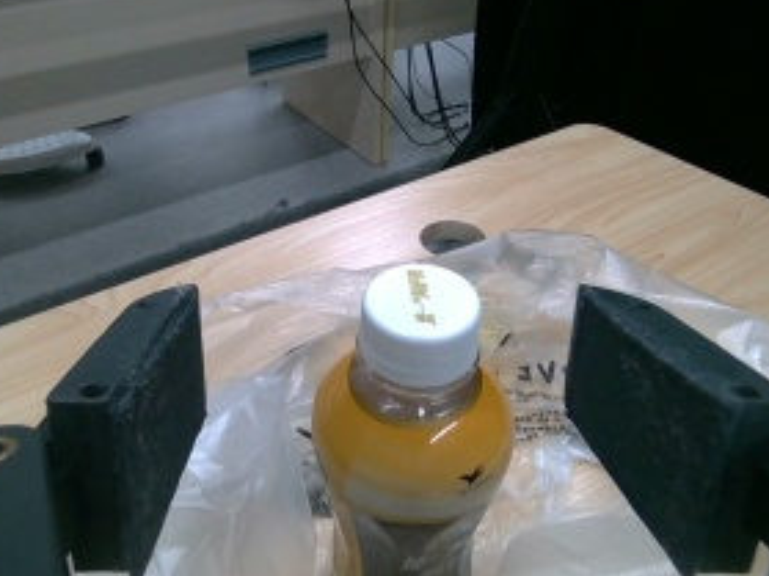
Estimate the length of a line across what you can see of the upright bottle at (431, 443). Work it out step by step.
Physical size ≈ 5.4 cm
Edges: (315, 443), (511, 443)
Size in the image = 511 - 315 = 196 px
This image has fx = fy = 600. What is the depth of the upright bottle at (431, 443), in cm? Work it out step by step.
Depth = focal length × physical size / size in the image = 600 × 5.4 / 196 = 16.5 cm
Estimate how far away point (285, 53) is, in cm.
142.2
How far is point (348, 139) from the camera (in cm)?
182.8
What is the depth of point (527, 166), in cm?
53.0
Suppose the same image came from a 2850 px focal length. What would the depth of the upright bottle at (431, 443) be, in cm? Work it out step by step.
Depth = focal length × physical size / size in the image = 2850 × 5.4 / 196 = 78.5 cm
